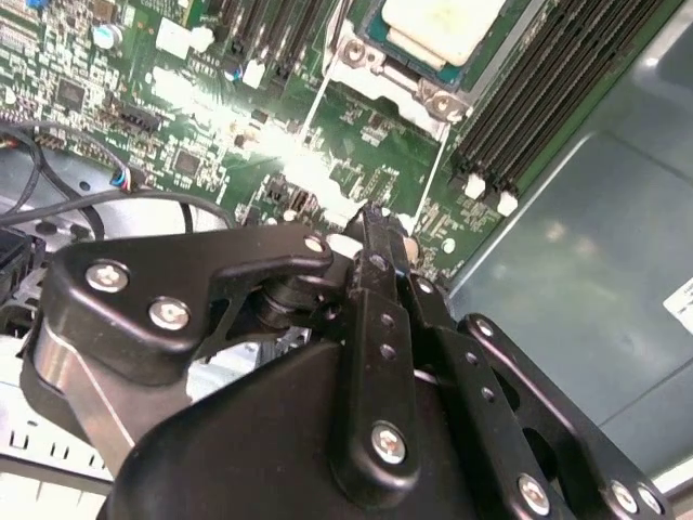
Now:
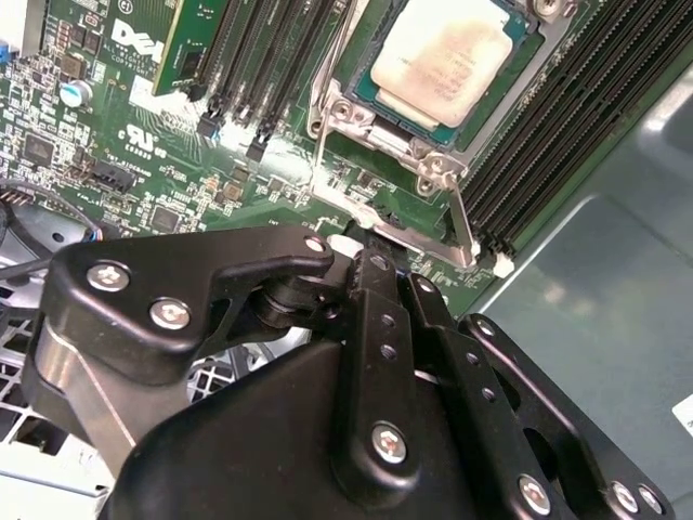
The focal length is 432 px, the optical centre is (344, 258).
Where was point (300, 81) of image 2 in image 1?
[316, 23]
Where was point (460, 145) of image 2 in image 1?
[466, 85]
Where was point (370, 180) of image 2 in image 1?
[381, 121]
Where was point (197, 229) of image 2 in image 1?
[218, 173]
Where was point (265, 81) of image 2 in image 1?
[283, 24]
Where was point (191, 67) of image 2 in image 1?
[216, 5]
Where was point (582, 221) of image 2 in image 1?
[581, 158]
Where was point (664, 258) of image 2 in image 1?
[657, 177]
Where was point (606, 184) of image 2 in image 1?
[604, 121]
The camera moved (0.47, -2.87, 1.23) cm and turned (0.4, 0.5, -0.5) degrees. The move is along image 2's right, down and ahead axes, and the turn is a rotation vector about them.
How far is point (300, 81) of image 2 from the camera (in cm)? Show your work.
In image 1: (316, 23)
Lens distortion: small
Corrected for the turn = (316, 23) rotated by (-0.4, -0.5, 0.5) degrees = (314, 27)
Disparity in y = 27 - 81 = -54 px
Pixels from centre = 27 - 258 = -231 px
Depth = (focal length * move down - pixels from centre * move ahead) / disparity = (432 * (-2.87) - (-231) * 1.23) / (-54) = (-1239.84 - (-284.13)) / (-54) = -955.71 / (-54) = 17.7 cm
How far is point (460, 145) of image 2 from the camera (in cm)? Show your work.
In image 1: (466, 85)
Lens distortion: small
Corrected for the turn = (466, 85) rotated by (-0.4, -0.5, 0.5) degrees = (463, 90)
Disparity in y = 90 - 145 = -55 px
Pixels from centre = 90 - 258 = -168 px
Depth = (focal length * move down - pixels from centre * move ahead) / disparity = (432 * (-2.87) - (-168) * 1.23) / (-55) = (-1239.84 - (-206.64)) / (-55) = -1033.2 / (-55) = 18.8 cm
